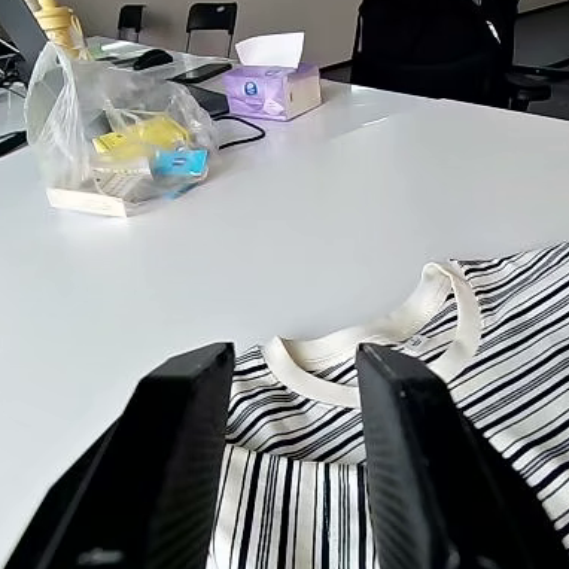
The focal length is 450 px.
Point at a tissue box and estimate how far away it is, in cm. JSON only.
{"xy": [261, 91], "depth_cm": 68.7}
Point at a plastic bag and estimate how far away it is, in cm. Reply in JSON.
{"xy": [124, 133], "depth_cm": 49.8}
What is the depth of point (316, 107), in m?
0.733
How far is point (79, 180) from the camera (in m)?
0.453
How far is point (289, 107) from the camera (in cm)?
68.3
